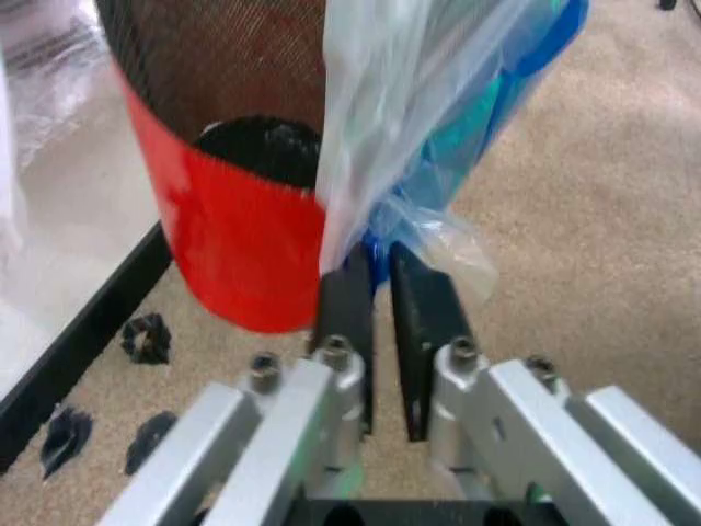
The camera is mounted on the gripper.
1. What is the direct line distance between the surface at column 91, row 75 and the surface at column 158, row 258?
approximately 19.5 cm
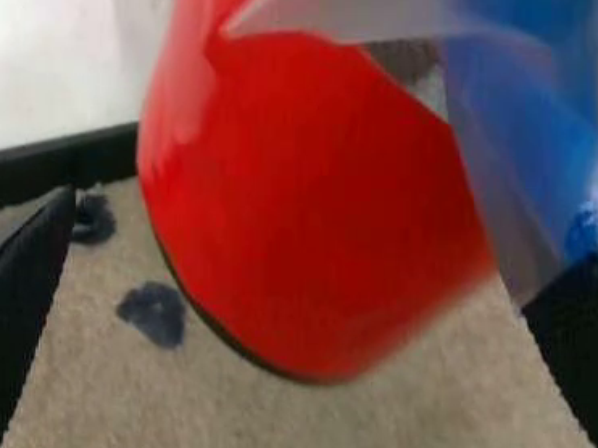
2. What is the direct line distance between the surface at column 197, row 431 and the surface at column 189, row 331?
approximately 7.1 cm
